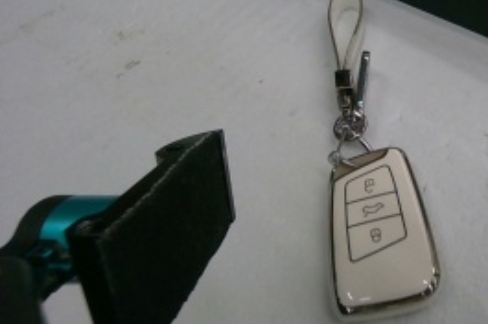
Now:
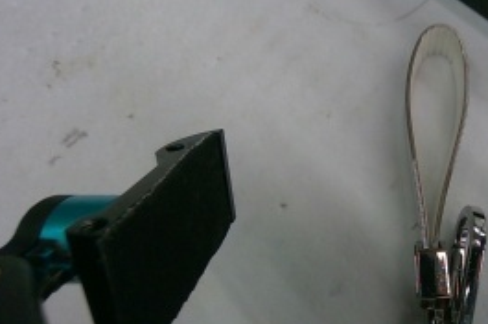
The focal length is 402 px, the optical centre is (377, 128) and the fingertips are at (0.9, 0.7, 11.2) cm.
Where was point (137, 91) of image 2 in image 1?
[171, 40]
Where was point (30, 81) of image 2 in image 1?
[103, 43]
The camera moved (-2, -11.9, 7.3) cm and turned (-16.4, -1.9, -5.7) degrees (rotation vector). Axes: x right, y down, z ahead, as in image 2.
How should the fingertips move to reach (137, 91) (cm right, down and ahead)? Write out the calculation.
In image 1: (171, 40)
Lens distortion: small
Without the rotation = (171, 40) rotated by (16.4, 1.9, 5.7) degrees = (181, -112)
Shift in y = -112 - 91 = -203 px
Pixels from centre = -112 - 128 = -240 px
Depth = (focal length · move down - pixels from centre · move ahead) / shift = (402 · (-11.9) - (-240) · 7.3) / (-203) = (-4783.8 - (-1752)) / (-203) = -3031.8 / (-203) = 14.9 cm
Right of the camera = (x - centre x) · depth / focal length = (137 - 377) · 14.9 / 402 = -8.9 cm
Down from the camera = (y - centre y) · depth / focal length = (91 - 128) · 14.9 / 402 = -1.4 cm
From the fingertips = (right, down, depth) - fingertips = (-8.9, -1.4, 14.9) - (0.9, 0.7, 11.2) = (-9.8, -2.1, 3.7) cm
Would closing now pinch that exact spot? no
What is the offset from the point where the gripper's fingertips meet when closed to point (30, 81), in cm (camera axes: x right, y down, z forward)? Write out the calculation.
In image 1: (103, 43)
Lens distortion: small
Without the rotation = (103, 43) rotated by (16.4, 1.9, 5.7) degrees = (107, -115)
Shift in y = -115 - 81 = -196 px
Pixels from centre = -115 - 128 = -243 px
Depth = (focal length · move down - pixels from centre · move ahead) / shift = (402 · (-11.9) - (-243) · 7.3) / (-196) = (-4783.8 - (-1773.9)) / (-196) = -3009.9 / (-196) = 15.4 cm
Right of the camera = (x - centre x) · depth / focal length = (30 - 377) · 15.4 / 402 = -13.3 cm
Down from the camera = (y - centre y) · depth / focal length = (81 - 128) · 15.4 / 402 = -1.8 cm
From the fingertips = (right, down, depth) - fingertips = (-13.3, -1.8, 15.4) - (0.9, 0.7, 11.2) = (-14.2, -2.5, 4.2) cm
Would closing now pinch that exact spot? no
